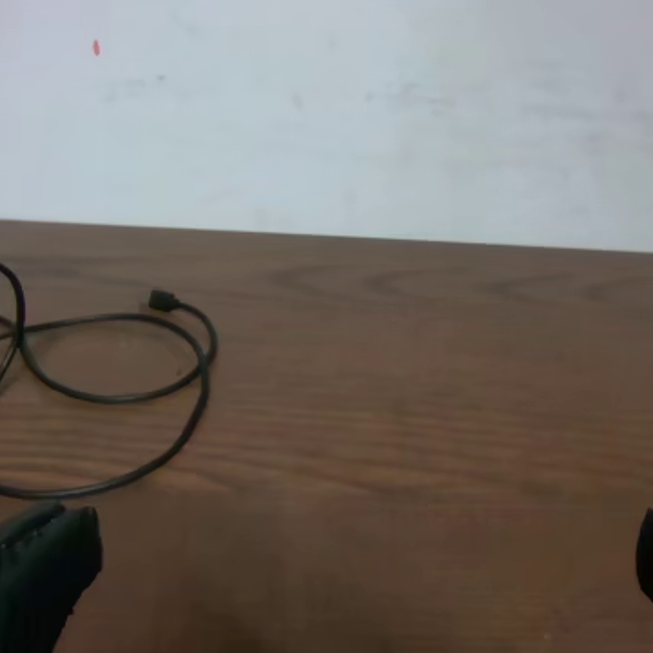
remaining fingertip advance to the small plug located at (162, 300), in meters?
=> Estimated 0.355 meters.
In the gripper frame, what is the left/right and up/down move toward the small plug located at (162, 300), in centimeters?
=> Go 16.8 centimeters to the left and 11.3 centimeters down.
